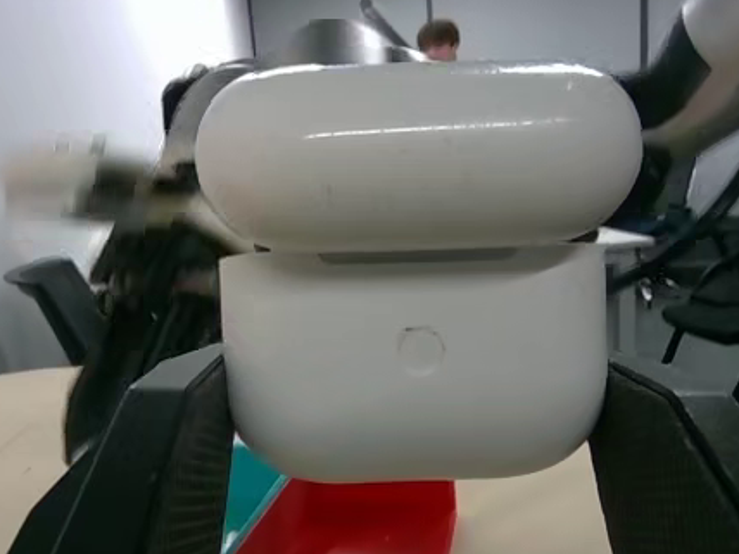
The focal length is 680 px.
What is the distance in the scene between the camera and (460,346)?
0.08 metres

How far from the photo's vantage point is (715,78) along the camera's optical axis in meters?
0.32

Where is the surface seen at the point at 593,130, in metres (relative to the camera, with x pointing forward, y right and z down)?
(0.075, 0.024, -0.016)

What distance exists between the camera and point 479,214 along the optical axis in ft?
0.25

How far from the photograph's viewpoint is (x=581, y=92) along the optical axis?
0.252 feet

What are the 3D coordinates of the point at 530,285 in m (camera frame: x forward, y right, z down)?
(0.082, 0.019, 0.001)

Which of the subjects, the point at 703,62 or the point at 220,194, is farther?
the point at 703,62

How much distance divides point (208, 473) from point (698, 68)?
0.32 m

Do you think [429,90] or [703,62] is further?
[703,62]

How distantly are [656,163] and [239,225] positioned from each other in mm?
320

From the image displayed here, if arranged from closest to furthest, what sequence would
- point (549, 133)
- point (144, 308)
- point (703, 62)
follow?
point (549, 133) → point (144, 308) → point (703, 62)

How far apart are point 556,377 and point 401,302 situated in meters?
0.02

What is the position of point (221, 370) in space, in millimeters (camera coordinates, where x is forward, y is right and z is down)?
(90, -20, 13)

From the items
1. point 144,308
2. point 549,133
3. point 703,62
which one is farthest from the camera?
point 703,62

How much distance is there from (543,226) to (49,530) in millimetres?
60

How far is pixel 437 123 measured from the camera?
0.246 ft

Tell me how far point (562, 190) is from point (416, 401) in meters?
0.03

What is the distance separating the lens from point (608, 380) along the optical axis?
9.0 cm

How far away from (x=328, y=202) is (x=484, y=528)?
0.32 m

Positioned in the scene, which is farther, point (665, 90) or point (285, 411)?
point (665, 90)

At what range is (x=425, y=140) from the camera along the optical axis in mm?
75

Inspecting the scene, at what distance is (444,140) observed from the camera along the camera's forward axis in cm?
7.5

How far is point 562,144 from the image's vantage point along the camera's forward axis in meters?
0.07
